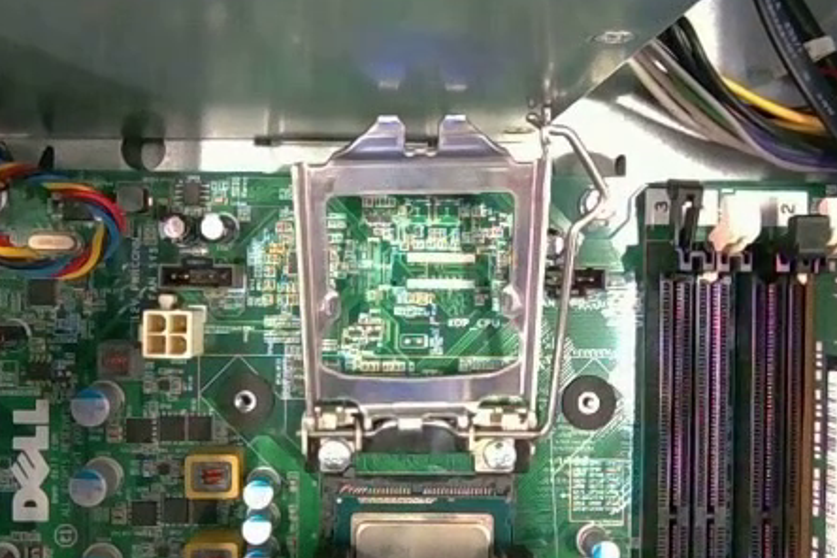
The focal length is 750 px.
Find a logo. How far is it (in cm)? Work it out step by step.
Location: (29, 470)
Opposite edges: (30, 411), (30, 521)
Apparent size = 521 - 411 = 110 px
Physical size: about 2.4 cm
Depth = focal length * physical size / apparent size = 750 * 2.4 / 110 = 16.4 cm
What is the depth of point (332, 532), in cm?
16.0
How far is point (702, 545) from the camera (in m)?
0.162
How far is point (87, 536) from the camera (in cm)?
16.2
